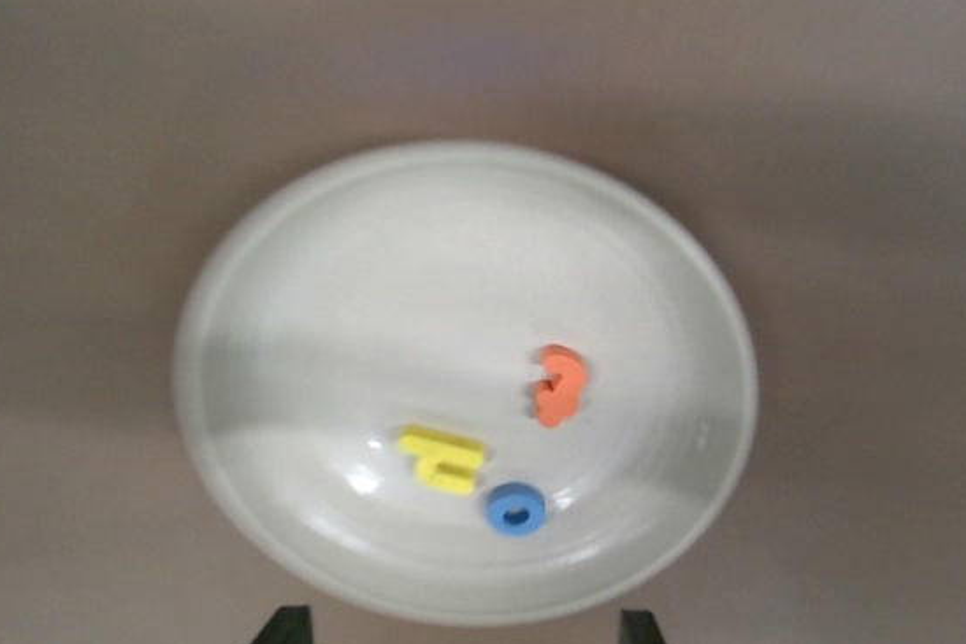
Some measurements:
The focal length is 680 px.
Before the grasp: does the plate fit within a 0.3 metres grip aperture?
yes
From where this photo was taken, how far away is the plate? Round it.
~0.24 metres
